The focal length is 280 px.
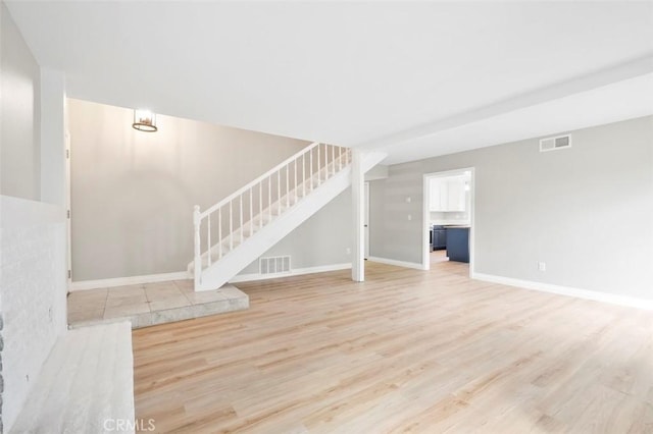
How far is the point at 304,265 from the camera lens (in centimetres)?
598

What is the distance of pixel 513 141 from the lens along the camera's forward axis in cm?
479

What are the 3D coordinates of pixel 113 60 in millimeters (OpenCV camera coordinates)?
(-1671, -1230, 2236)

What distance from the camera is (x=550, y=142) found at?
4383mm

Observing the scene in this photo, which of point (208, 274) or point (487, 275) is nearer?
point (208, 274)

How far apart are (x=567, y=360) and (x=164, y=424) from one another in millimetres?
2992

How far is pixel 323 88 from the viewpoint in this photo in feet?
8.96

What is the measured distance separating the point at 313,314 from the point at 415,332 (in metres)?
1.21

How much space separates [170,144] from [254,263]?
2.52m

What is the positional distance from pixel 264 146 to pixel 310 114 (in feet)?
7.80

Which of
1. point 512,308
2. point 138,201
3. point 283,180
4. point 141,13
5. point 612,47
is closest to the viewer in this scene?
point 141,13

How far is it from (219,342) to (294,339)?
70 cm

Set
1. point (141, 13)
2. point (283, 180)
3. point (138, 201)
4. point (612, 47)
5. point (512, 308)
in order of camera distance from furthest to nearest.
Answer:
point (283, 180) > point (138, 201) > point (512, 308) > point (612, 47) > point (141, 13)

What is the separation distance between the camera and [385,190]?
7.11m

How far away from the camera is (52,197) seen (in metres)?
2.32

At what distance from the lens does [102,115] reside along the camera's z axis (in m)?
4.25

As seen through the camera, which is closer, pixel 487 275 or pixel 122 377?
pixel 122 377

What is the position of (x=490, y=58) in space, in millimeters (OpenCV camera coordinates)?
(1276, -1236, 2219)

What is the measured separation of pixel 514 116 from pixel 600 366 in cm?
271

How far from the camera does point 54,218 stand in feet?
7.18

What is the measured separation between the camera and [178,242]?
4766 mm

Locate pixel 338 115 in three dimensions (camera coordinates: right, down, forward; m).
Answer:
(0.14, -1.25, 3.50)

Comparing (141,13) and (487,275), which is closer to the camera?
(141,13)
